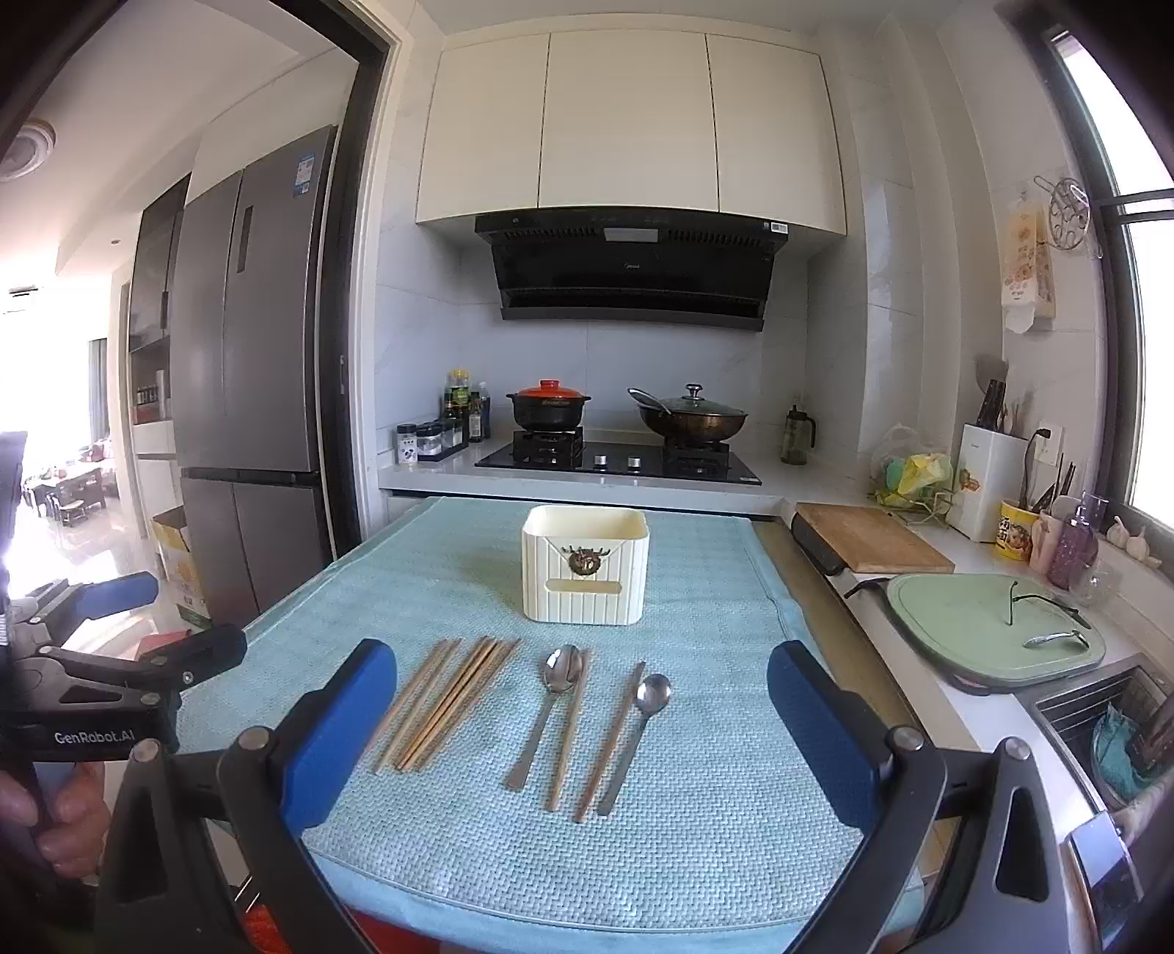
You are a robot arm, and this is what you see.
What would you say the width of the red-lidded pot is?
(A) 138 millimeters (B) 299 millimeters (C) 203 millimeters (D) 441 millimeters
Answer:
C
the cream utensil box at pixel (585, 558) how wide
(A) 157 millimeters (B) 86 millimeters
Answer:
A
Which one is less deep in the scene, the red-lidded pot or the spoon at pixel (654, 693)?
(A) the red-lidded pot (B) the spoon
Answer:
B
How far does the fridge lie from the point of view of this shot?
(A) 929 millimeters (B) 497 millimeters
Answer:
A
